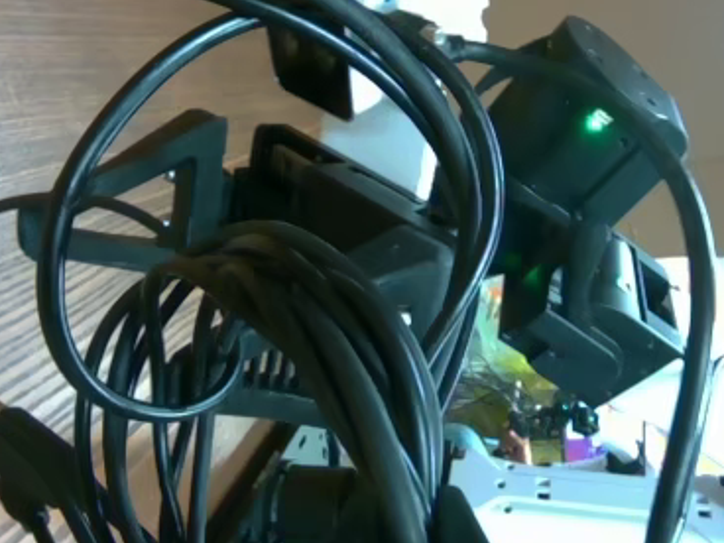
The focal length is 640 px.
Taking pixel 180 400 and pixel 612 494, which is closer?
pixel 180 400

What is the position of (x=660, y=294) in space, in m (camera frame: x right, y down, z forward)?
(0.149, 0.011, 0.307)

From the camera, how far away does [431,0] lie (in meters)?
0.198

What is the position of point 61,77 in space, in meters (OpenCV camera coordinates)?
(-0.158, -0.103, 0.354)

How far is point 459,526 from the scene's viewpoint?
7.6 centimetres

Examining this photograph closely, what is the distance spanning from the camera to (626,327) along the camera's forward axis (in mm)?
275

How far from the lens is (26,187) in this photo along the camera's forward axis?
330 millimetres

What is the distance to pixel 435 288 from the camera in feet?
0.588

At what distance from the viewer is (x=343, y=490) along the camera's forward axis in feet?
1.529

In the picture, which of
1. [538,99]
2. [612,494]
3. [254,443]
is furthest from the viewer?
[254,443]

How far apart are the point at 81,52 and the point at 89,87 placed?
1.9 cm

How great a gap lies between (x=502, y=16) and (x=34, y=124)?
65.0 centimetres

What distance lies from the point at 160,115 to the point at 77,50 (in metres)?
0.073

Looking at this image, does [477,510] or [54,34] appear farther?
[477,510]

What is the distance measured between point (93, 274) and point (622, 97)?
0.956ft

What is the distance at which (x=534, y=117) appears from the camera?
0.238m

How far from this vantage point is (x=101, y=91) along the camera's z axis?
382mm

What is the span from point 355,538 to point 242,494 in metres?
0.443

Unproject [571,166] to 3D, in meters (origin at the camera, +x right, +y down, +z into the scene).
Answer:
(0.082, -0.041, 0.243)

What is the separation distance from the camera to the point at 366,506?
0.267 ft

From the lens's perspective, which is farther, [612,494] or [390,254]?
[612,494]

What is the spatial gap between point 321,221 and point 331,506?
309 mm

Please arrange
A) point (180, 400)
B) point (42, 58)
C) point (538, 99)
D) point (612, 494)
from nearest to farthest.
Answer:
point (180, 400) → point (538, 99) → point (42, 58) → point (612, 494)
